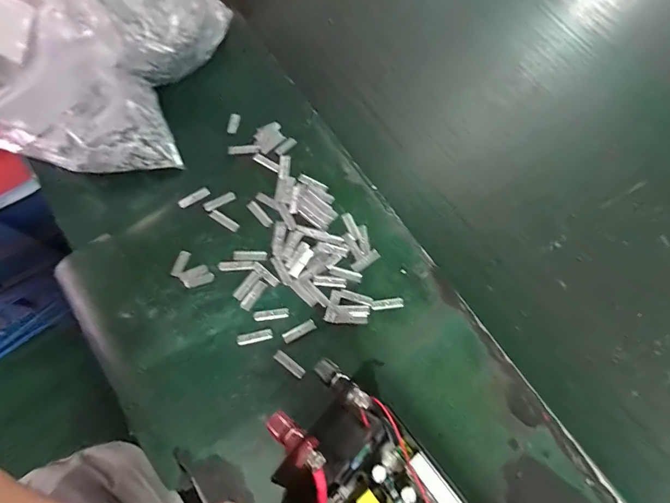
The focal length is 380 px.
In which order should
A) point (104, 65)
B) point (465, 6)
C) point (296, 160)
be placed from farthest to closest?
point (465, 6) > point (296, 160) > point (104, 65)

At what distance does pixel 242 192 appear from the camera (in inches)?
15.25

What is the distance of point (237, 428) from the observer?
320 millimetres

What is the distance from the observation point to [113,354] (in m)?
0.323

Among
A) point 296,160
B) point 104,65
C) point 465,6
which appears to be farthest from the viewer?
point 465,6

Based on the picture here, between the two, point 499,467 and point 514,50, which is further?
point 514,50

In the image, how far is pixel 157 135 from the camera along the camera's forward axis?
379 mm

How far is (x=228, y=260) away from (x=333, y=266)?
0.334ft

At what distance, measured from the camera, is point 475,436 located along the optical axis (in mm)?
327

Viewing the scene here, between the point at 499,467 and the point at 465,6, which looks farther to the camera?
the point at 465,6

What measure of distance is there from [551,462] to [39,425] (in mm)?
1071

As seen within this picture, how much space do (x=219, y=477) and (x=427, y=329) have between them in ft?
0.708

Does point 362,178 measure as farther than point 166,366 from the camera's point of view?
Yes

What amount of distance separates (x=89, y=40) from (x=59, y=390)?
949 millimetres

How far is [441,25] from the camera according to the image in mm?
1157

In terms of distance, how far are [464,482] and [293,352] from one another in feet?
0.596

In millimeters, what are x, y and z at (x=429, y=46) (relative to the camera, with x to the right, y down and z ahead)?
(292, -634, 1161)

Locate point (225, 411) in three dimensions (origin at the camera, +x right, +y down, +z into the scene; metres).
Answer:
(-0.094, 0.138, 0.323)

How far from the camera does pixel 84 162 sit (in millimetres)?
357

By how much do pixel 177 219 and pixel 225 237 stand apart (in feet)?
0.174

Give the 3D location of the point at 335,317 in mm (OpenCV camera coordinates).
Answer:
(0, 61, 351)

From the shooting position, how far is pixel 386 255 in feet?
1.227

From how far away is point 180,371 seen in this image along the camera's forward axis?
0.326 meters
